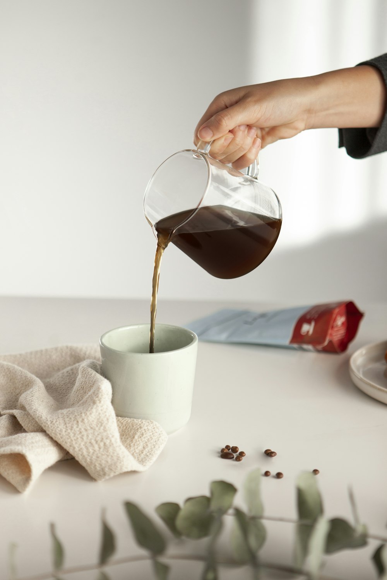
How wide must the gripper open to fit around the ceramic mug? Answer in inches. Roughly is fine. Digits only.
4

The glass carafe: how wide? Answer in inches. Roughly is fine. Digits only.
5

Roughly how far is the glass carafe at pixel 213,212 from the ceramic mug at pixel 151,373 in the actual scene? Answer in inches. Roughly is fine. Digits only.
6

